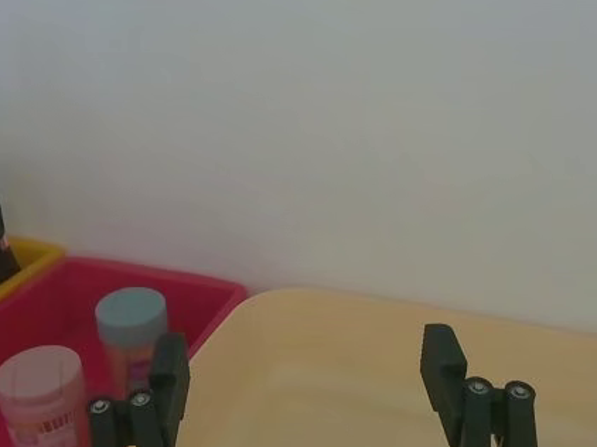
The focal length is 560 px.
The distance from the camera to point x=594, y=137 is 33 cm.
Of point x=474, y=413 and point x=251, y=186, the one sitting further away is point x=251, y=186.
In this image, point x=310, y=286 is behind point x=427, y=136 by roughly 8 cm.
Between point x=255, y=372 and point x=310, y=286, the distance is 8 cm.
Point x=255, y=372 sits 43 cm from the camera.
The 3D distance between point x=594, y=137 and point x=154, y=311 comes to 30 cm.
